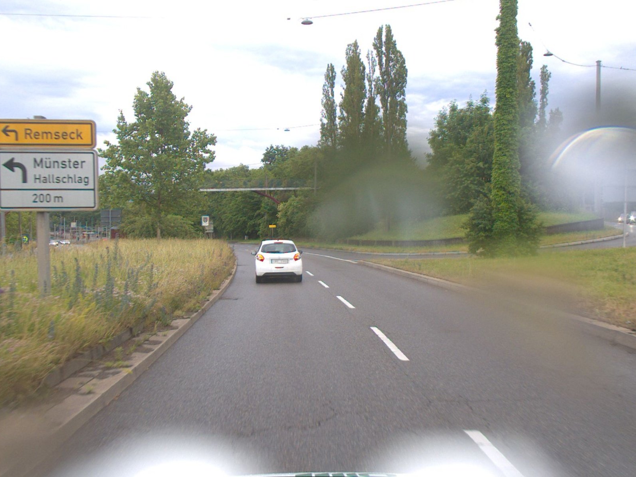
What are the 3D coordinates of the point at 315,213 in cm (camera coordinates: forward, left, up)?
(7626, 33, 281)

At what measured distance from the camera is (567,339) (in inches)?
385

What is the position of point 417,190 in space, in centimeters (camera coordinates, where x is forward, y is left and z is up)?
(5497, -855, 395)

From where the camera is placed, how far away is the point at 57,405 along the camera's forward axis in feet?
18.3

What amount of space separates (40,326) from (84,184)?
239cm

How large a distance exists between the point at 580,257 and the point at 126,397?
20.3 meters

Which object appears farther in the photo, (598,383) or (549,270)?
(549,270)

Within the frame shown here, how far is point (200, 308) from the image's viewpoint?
13271 millimetres

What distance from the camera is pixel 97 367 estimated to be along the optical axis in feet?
23.9

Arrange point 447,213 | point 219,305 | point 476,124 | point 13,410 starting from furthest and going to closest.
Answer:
point 476,124 → point 447,213 → point 219,305 → point 13,410

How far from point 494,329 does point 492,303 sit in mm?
3953

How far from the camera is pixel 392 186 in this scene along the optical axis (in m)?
70.8

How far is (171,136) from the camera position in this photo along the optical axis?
38.2 m

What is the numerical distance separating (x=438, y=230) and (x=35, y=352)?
43.3 meters

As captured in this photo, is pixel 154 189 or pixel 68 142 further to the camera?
pixel 154 189

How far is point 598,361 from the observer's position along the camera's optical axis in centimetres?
805

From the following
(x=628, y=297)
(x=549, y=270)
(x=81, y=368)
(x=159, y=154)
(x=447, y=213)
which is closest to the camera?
(x=81, y=368)

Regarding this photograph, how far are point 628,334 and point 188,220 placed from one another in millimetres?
60047

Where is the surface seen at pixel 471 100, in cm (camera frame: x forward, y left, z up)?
(6045, -1444, 1236)

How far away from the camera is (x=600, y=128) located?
4839 centimetres

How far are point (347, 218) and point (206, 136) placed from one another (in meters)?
29.7

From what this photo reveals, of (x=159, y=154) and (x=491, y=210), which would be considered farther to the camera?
(x=159, y=154)

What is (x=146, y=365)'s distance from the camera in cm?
755
